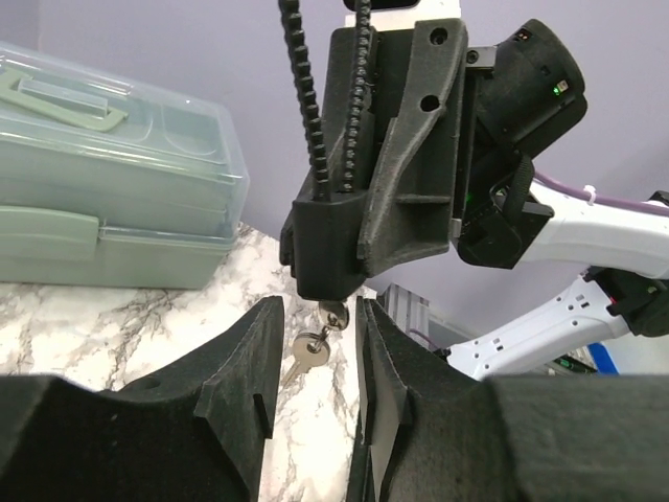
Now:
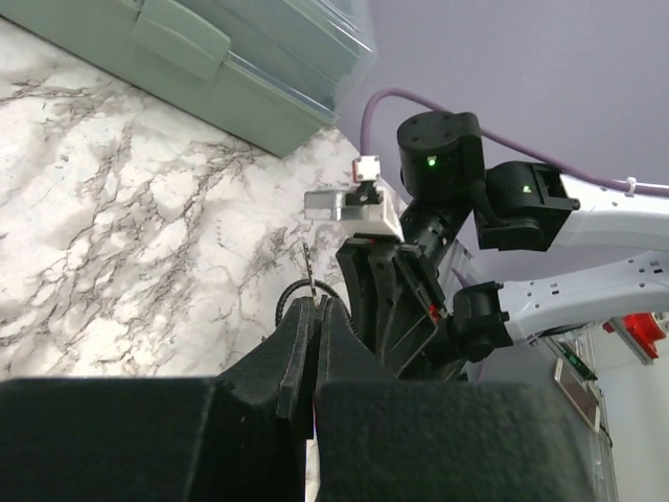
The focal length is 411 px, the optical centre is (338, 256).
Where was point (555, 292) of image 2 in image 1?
[499, 348]
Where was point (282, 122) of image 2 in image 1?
[185, 263]
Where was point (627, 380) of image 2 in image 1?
hidden
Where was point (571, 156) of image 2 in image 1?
hidden
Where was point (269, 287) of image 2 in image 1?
hidden
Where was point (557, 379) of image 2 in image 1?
hidden
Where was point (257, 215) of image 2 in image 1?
hidden
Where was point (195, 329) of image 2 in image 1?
out of view
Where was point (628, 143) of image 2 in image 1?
hidden
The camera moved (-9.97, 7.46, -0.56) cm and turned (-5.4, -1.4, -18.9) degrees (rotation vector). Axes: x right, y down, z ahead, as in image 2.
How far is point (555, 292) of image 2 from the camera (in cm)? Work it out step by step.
In image 1: (499, 348)
Lens distortion: small
Corrected for the turn = (499, 348) rotated by (5.4, 1.4, 18.9) degrees = (475, 357)
Parallax in x = 475 - 555 = -80 px
Pixels from centre = 475 - 338 = 137 px
Depth = (focal length × move right - pixels from centre × move ahead) / parallax = (411 × (-9.97) - 137 × (-0.56)) / (-80) = (-4097.67 - (-76.72)) / (-80) = -4020.95 / (-80) = 50.3 cm
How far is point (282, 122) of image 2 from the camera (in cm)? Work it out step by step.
In image 1: (185, 263)
Lens distortion: small
Corrected for the turn = (185, 263) rotated by (5.4, 1.4, 18.9) degrees = (207, 177)
Parallax in x = 207 - 282 = -75 px
Pixels from centre = 207 - 338 = -131 px
Depth = (focal length × move right - pixels from centre × move ahead) / parallax = (411 × (-9.97) - (-131) × (-0.56)) / (-75) = (-4097.67 - 73.36) / (-75) = -4171.03 / (-75) = 55.6 cm
